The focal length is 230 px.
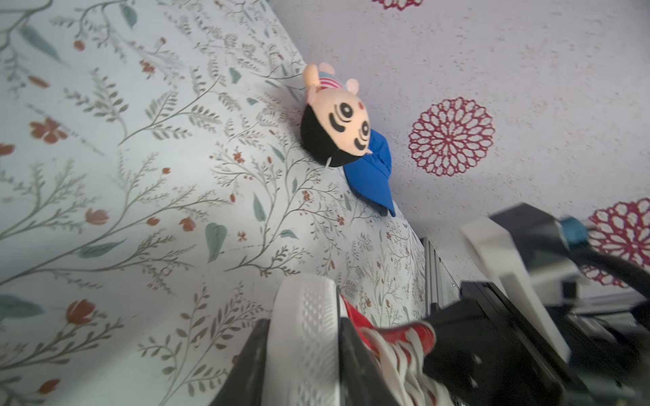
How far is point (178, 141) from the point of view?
205 millimetres

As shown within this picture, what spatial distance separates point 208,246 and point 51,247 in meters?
0.09

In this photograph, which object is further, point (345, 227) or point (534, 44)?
point (534, 44)

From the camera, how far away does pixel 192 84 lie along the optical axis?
24.4 cm

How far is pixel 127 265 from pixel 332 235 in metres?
0.22

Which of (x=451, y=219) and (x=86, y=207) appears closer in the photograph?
(x=86, y=207)

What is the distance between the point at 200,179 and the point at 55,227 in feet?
0.31

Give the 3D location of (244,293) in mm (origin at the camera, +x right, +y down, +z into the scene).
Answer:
(-54, 73, 191)

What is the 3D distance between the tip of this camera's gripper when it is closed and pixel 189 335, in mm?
104

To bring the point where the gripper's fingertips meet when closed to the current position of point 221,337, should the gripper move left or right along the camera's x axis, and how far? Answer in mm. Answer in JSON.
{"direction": "left", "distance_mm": 64}

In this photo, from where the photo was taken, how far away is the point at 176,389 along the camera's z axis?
5.36 inches

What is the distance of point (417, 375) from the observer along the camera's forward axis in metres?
0.06

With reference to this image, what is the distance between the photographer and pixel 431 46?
479 mm

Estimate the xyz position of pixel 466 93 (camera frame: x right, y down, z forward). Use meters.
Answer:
(0.340, -0.217, 0.489)

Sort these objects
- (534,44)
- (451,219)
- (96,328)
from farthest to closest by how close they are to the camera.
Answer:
(451,219), (534,44), (96,328)

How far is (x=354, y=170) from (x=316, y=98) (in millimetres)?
150

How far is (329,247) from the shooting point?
29.7 cm

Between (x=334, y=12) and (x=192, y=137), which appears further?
(x=334, y=12)

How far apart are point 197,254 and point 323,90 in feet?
0.92

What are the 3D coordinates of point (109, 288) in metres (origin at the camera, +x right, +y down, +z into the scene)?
(-0.118, 0.048, 0.135)

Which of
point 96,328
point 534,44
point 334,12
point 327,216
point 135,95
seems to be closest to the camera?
point 96,328

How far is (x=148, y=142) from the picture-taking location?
0.18 metres

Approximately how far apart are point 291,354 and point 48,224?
155 mm

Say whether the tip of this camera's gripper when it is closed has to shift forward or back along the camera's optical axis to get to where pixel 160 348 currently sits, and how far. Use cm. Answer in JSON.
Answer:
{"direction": "forward", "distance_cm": 4.4}

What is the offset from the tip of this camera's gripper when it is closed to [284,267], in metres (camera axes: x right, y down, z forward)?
(-0.025, 0.014, 0.139)

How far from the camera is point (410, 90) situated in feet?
1.74

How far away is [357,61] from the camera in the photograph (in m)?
0.55
